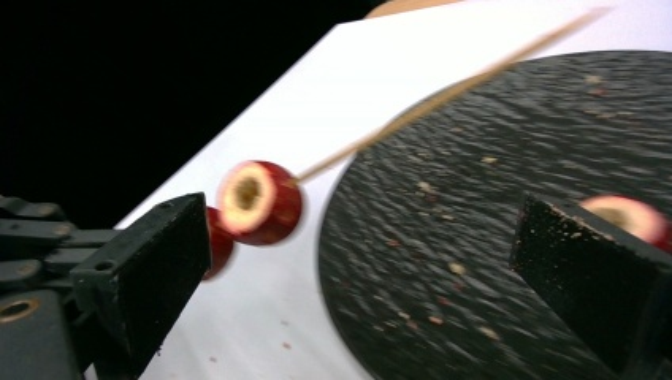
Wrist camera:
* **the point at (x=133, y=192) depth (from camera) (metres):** 1.051
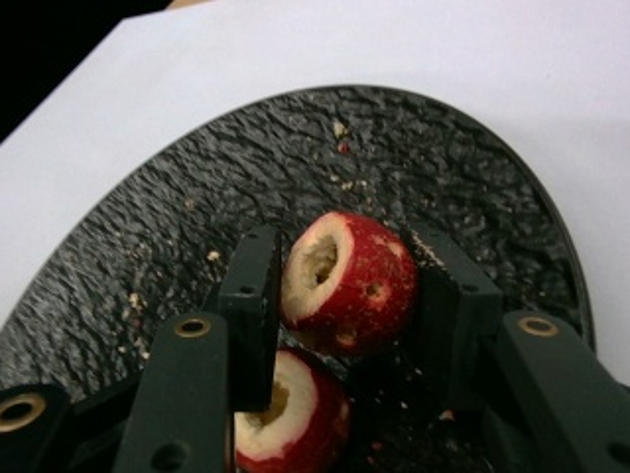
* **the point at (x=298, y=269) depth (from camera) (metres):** 0.094
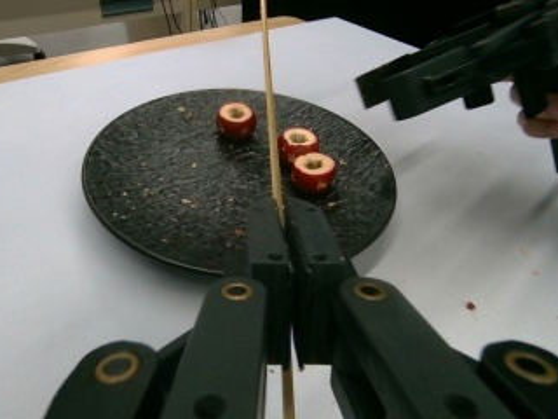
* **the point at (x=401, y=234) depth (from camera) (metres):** 0.258
